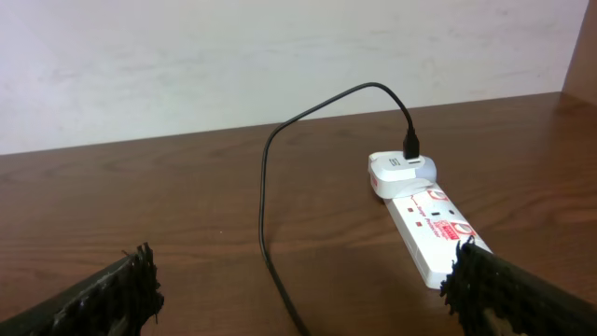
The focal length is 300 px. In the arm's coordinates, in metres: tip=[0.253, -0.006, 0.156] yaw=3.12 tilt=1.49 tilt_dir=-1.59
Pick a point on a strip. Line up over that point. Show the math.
Strip: at (431, 224)
Where the gripper would land: below the image
Gap right in the image: about 0.119 m
Gap up in the image: about 0.168 m
Image right, in the arm's axes = (cos(yaw), sin(yaw)) = (cos(3.12), sin(3.12)) = (-1.000, 0.022)
Image up, in the arm's axes = (-sin(yaw), cos(yaw)) = (-0.022, -1.000)
Move = gap right * image right + gap up * image up = 0.119 * (-1.000, 0.022) + 0.168 * (-0.022, -1.000) = (-0.123, -0.165) m
Target = tip + move = (0.253, -0.006) + (-0.123, -0.165) = (0.130, -0.171) m
Distance to move = sqrt((-0.123)^2 + (-0.165)^2) = 0.206 m
Lined up before the move (within 0.02 m)? 0.206 >= 0.02, so no
